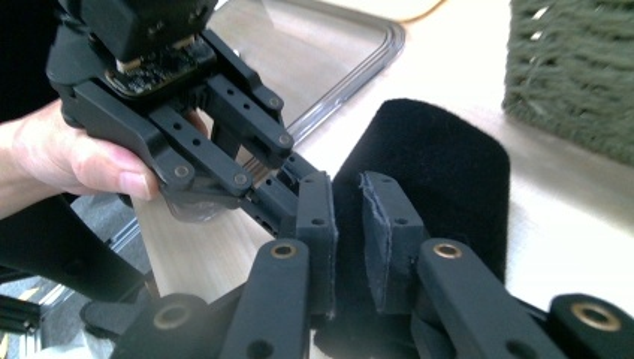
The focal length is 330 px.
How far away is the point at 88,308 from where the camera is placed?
0.985 feet

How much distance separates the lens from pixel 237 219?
0.639 feet

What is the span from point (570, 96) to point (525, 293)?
7.9cm

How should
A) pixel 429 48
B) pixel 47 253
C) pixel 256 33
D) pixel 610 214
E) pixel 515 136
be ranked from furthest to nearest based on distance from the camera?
pixel 47 253 > pixel 256 33 > pixel 429 48 > pixel 515 136 > pixel 610 214

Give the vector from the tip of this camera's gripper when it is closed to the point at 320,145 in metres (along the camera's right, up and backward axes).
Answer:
(-0.006, 0.027, -0.090)

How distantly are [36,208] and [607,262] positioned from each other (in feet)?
1.466

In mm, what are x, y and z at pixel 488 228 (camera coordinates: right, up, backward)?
(60, -17, -113)

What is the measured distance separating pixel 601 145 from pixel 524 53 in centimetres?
4.9

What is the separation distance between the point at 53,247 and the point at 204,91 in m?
0.340

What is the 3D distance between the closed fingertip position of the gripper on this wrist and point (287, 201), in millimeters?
30

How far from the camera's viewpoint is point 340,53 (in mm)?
247

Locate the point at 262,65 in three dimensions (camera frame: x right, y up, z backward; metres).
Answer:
(-0.047, 0.099, -0.284)

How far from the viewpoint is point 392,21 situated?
0.782 feet

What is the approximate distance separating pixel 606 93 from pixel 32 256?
48.8 cm

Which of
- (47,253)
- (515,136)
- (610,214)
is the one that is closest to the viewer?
(610,214)

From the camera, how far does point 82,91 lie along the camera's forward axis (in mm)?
118

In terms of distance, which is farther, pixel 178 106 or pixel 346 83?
pixel 346 83

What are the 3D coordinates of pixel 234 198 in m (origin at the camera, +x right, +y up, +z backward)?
(-0.033, -0.008, -0.131)

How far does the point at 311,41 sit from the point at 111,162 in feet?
0.649

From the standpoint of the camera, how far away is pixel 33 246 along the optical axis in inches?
13.59

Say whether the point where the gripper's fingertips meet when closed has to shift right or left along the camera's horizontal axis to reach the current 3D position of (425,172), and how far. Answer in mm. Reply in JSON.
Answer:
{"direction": "right", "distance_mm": 33}

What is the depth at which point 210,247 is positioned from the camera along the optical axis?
0.627ft

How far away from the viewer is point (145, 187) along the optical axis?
125 millimetres

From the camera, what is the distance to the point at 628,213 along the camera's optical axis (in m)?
0.119

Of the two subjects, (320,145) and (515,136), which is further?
(320,145)

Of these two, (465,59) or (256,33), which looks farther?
(256,33)

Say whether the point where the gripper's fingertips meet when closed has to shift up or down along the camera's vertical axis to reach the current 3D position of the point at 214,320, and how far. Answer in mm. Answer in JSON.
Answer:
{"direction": "down", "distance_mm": 19}
